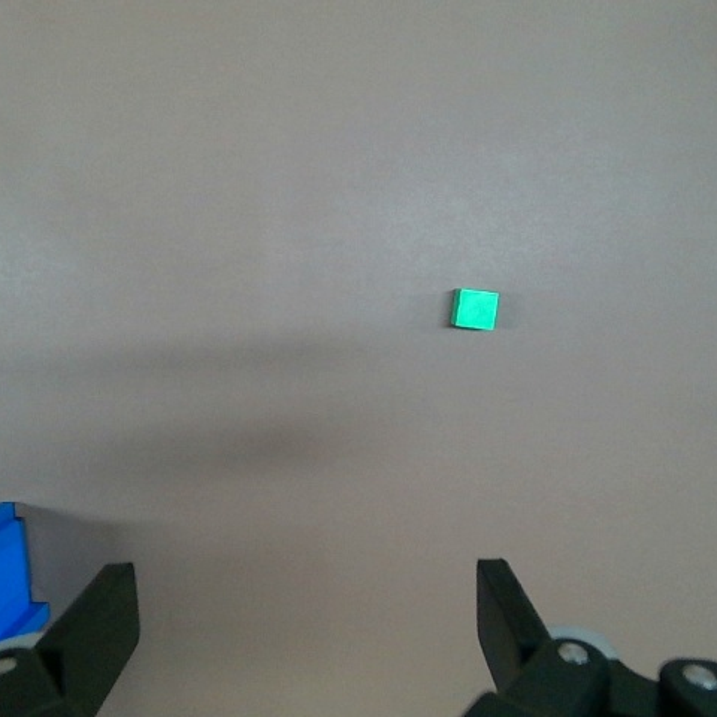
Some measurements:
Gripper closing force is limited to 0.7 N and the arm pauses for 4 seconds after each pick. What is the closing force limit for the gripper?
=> 0.7 N
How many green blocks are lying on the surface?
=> Just one.
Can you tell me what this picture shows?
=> A small green cube sits on a plain grey-beige surface, with black gripper fingers at the bottom corners and part of a blue object at the left edge.
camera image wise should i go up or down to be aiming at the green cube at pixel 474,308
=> up
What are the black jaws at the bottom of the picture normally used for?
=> They are used for gripping and picking up objects.
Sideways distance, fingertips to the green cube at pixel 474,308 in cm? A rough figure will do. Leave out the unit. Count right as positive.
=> 13
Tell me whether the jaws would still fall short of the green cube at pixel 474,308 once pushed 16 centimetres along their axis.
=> yes
